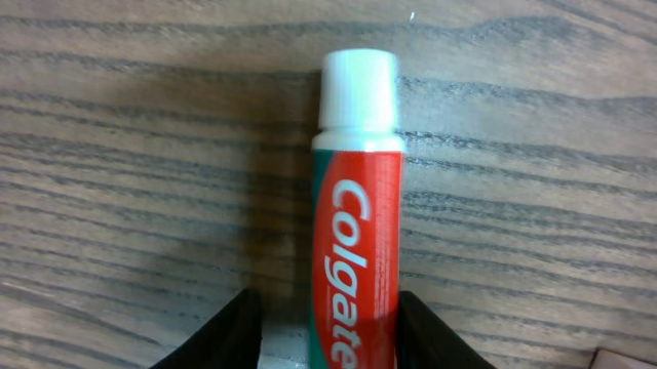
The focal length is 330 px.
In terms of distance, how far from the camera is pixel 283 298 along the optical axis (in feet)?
0.317

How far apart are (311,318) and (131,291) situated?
0.053 m

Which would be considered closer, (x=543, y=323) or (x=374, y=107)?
(x=374, y=107)

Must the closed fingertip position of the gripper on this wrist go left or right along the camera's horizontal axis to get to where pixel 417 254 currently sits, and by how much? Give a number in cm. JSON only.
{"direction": "right", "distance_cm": 2.7}

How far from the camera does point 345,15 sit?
89mm

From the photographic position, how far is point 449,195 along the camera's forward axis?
9.6 cm

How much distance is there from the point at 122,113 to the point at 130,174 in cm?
1.7

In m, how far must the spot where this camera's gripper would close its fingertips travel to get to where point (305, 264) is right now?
0.012

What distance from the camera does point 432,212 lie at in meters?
0.096

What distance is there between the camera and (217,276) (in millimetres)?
95

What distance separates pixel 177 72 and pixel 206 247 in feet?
0.159

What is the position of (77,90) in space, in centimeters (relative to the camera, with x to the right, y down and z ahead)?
(-6.7, -2.5, 8.8)

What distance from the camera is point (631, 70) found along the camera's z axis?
0.309 ft

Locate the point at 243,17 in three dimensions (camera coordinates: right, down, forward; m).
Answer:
(-0.023, -0.045, 0.088)

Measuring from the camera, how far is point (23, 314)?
9.4cm

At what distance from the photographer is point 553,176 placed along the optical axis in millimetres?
96

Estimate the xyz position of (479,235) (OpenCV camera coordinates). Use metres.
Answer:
(0.044, 0.015, 0.097)

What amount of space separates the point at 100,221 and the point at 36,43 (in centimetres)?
4.9

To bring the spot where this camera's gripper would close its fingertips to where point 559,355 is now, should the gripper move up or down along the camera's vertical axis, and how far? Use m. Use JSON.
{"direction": "down", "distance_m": 0.019}

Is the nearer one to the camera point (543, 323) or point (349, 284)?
point (349, 284)

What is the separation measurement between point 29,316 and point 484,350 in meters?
0.134

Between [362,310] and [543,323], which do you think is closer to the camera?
[362,310]

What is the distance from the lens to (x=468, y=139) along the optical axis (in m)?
0.094

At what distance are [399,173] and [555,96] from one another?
0.054 m

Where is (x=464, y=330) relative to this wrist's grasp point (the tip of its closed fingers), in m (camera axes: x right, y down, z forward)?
(0.042, 0.010, 0.005)
